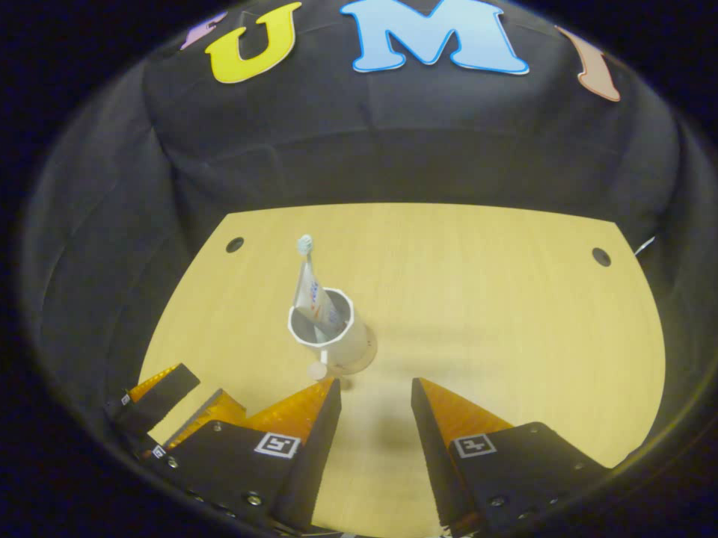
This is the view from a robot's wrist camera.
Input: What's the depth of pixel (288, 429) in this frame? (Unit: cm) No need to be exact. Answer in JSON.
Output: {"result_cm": 8}
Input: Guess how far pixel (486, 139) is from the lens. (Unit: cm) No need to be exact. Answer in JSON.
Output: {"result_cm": 38}
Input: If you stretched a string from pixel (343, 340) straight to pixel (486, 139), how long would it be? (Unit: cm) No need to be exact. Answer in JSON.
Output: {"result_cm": 50}
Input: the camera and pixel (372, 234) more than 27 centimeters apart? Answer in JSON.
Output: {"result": true}
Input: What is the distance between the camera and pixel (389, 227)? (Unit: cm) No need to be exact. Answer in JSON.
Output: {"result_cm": 49}
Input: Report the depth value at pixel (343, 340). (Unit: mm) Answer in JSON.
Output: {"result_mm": 226}
